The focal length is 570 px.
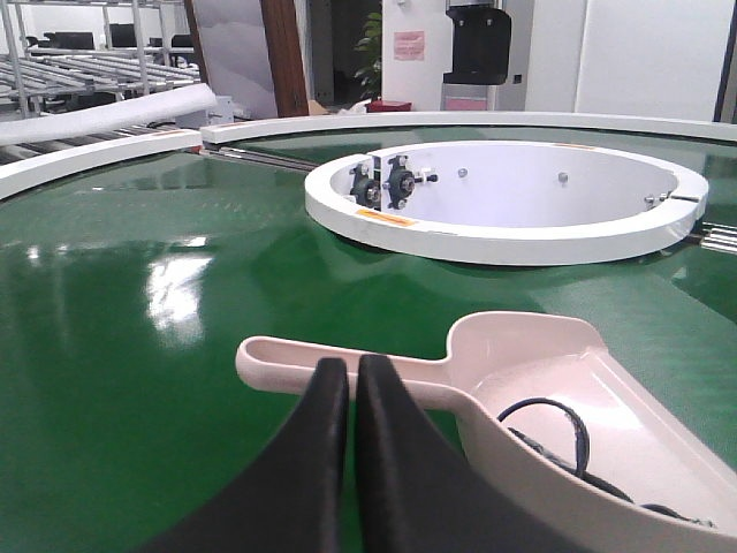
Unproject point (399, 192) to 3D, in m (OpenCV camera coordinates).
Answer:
(0.090, -0.114, 1.106)

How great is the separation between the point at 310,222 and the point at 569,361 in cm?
43.5

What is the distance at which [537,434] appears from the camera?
373mm

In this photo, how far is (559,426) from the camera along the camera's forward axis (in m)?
0.380

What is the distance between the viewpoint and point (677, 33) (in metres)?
3.136

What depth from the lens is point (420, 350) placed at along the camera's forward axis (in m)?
0.477

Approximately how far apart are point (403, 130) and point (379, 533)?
163.5 cm

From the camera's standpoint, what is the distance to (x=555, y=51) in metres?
3.537

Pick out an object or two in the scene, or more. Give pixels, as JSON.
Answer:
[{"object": "dustpan", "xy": [541, 393]}]

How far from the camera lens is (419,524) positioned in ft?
0.205

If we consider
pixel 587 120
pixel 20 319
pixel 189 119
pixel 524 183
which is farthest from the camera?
pixel 189 119

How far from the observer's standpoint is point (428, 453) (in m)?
0.080

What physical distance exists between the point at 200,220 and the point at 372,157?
0.370 metres

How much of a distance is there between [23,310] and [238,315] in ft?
0.686

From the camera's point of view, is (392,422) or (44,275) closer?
(392,422)

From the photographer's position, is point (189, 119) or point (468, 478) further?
point (189, 119)

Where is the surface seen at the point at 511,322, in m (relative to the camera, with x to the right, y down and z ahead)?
(0.122, 0.054, 0.436)

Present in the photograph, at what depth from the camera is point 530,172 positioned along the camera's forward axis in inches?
45.23
